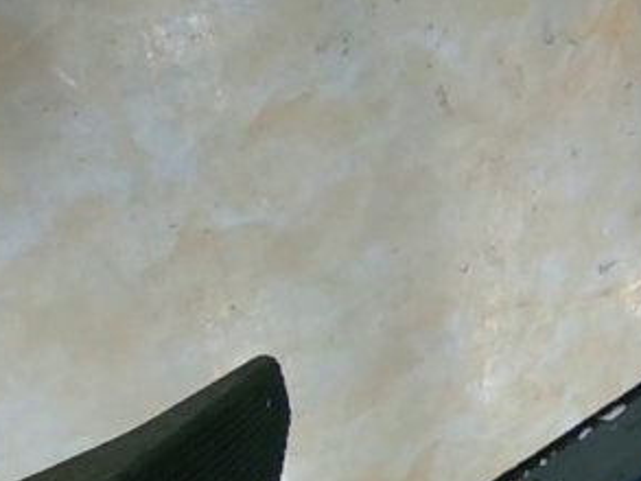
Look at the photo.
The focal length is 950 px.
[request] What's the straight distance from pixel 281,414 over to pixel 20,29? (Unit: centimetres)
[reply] About 9.3cm.
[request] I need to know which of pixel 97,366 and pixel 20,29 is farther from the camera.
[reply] Pixel 97,366.
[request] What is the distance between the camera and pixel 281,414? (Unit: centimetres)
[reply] About 14.7cm.
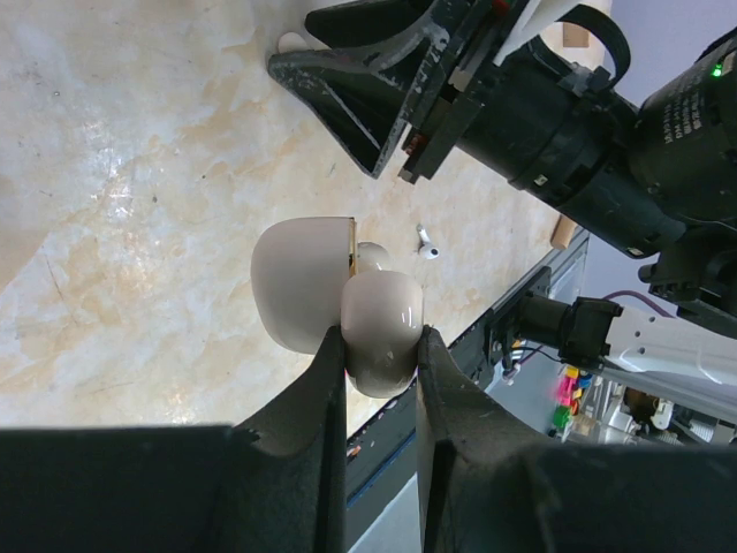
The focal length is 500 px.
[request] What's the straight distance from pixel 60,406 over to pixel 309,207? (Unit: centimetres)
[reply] About 16.8cm.
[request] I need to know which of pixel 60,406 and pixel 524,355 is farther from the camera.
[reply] Pixel 524,355.
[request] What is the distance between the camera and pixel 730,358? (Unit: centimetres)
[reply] About 44.1cm.
